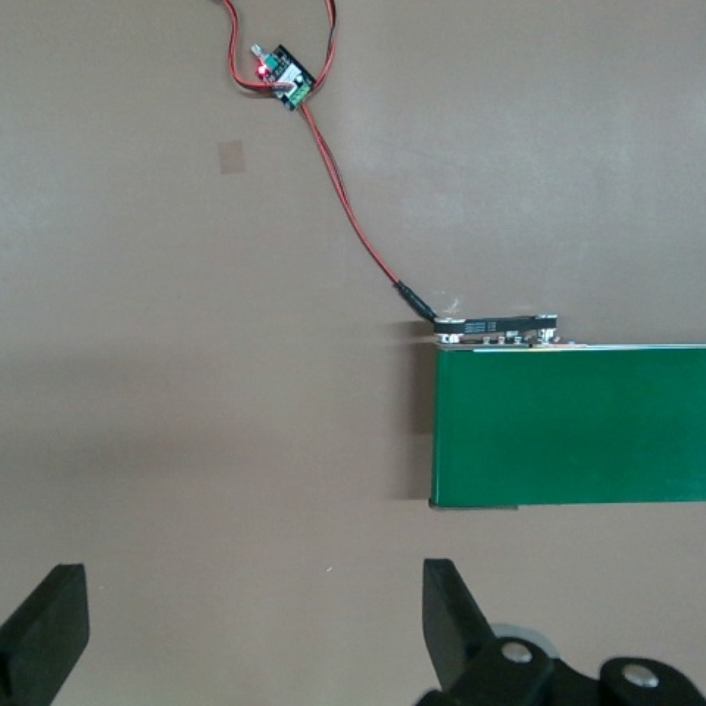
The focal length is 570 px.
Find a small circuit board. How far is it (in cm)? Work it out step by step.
Position in the image: (278, 66)
Edge pixels: (255, 44), (305, 98)
Size in pixels = √((305 - 255)² + (98 - 44)²) = 74 px
True size ≈ 6.7 cm
Distance from the camera = focal length × true size / size in pixels = 570 × 6.7 / 74 = 51.6 cm
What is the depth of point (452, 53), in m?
0.526
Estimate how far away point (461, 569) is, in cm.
62.0
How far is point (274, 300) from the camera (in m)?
0.566
